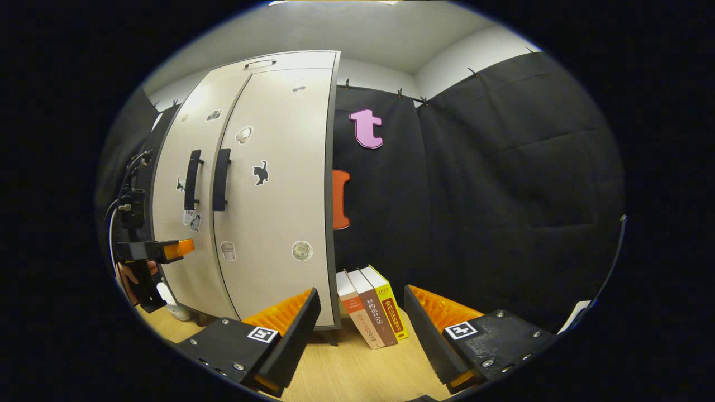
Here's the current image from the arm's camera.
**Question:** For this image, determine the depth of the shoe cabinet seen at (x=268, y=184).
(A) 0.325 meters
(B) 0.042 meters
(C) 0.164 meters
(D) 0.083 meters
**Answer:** (A)

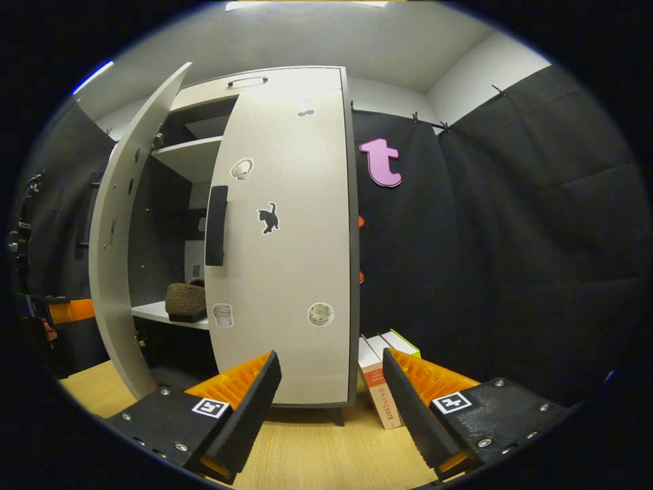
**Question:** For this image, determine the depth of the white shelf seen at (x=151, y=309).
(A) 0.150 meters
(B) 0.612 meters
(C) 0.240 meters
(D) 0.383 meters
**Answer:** (D)

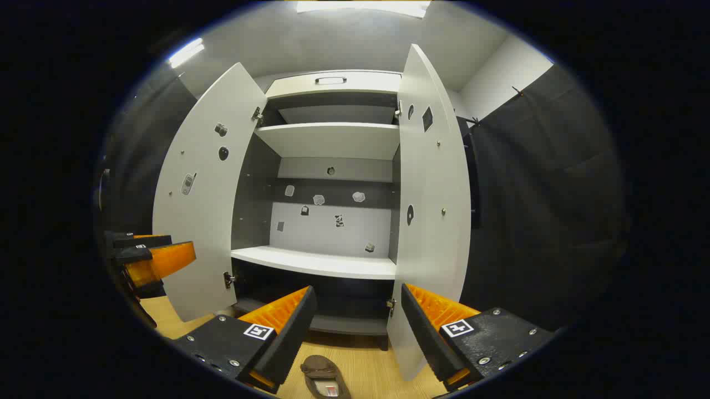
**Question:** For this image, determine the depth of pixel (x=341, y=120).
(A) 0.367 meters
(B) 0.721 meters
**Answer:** (B)

